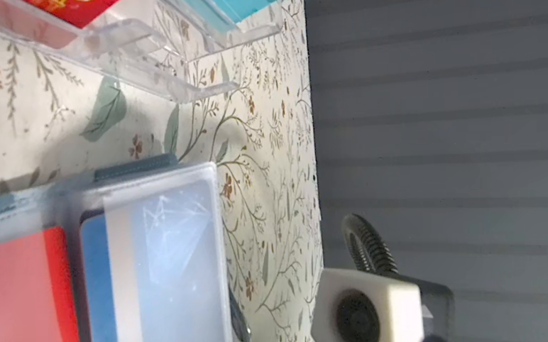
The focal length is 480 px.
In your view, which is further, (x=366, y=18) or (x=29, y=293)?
(x=366, y=18)

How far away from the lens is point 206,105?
0.281m

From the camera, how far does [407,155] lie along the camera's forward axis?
751mm

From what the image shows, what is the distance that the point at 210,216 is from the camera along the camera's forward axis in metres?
0.167

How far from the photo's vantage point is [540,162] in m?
0.718

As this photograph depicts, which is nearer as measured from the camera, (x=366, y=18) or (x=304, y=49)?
(x=304, y=49)

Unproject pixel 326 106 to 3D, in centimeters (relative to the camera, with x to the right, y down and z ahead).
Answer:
(7.5, -9.6, 77.0)

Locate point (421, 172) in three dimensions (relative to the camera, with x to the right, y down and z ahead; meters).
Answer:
(0.199, -0.005, 0.748)

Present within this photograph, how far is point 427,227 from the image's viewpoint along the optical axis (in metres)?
0.749

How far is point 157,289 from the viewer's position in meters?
0.150

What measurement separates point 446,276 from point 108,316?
67.4 cm

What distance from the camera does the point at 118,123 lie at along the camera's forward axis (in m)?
0.180

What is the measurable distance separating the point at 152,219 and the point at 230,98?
0.189 meters

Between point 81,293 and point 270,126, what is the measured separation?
32.5 centimetres

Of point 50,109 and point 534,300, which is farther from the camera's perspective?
point 534,300

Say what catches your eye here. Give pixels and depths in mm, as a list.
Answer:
- blue card (156, 314): 150 mm

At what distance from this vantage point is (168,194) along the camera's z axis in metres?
0.151

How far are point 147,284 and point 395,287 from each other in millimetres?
91
